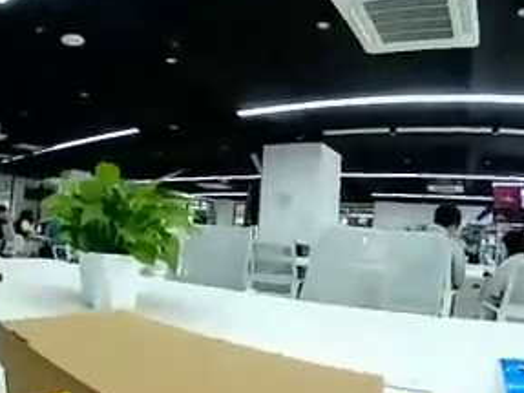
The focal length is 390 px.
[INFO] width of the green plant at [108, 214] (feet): 0.6
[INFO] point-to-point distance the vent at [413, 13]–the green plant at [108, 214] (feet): 7.9
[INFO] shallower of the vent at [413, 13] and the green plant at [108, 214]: green plant
